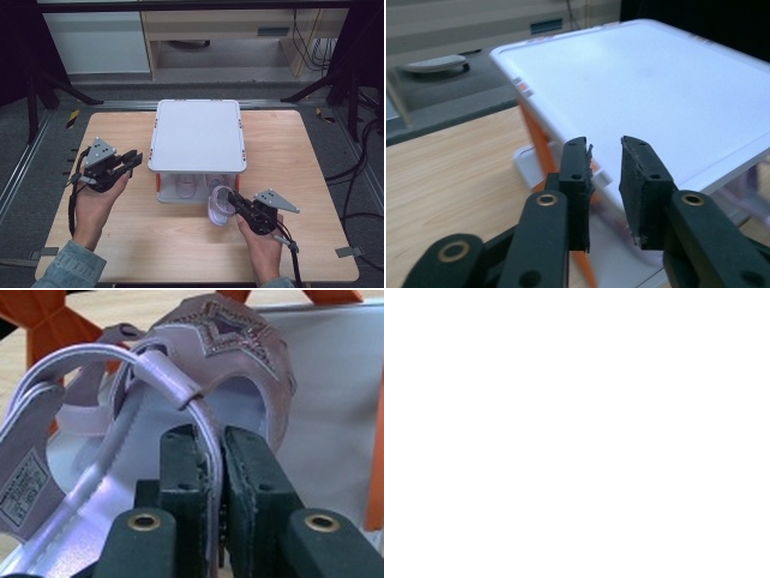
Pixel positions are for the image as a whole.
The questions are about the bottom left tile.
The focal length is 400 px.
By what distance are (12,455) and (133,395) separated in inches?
2.26

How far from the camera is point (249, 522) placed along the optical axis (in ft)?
0.257

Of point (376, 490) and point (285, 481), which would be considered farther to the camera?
point (376, 490)

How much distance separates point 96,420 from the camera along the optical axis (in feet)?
0.678

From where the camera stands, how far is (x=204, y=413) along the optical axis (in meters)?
0.104

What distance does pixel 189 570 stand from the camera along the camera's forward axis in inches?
3.16

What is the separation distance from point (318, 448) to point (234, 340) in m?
0.102

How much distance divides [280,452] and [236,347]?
102 mm

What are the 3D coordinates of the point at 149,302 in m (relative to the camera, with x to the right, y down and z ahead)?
(-0.054, -0.168, 0.504)

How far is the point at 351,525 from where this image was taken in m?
0.071

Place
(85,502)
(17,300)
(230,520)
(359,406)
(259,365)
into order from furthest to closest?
(17,300)
(359,406)
(85,502)
(259,365)
(230,520)

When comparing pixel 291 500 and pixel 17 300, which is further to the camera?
pixel 17 300

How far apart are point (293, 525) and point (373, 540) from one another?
0.388ft

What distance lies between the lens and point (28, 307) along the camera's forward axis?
0.277 m

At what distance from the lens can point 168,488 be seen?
0.259 ft

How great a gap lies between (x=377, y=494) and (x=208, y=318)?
101mm

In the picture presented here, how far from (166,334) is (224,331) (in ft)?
0.081

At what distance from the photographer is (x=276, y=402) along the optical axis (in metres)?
0.144

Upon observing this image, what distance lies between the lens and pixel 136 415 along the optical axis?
0.171 m

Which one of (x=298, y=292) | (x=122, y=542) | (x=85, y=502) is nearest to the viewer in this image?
(x=122, y=542)

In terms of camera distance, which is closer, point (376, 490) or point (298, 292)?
point (376, 490)

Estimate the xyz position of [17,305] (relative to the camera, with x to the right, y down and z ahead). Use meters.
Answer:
(-0.121, -0.089, 0.269)

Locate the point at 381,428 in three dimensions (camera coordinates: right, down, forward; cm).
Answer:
(7.8, -0.2, 16.8)
